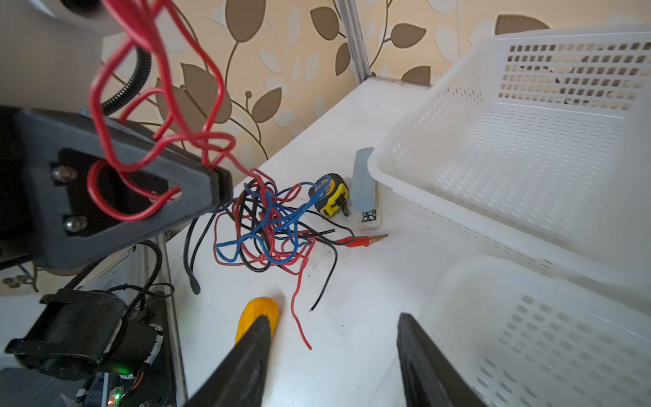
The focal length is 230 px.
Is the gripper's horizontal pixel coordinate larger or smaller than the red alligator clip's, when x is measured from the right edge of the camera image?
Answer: larger
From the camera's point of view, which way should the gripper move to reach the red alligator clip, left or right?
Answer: right
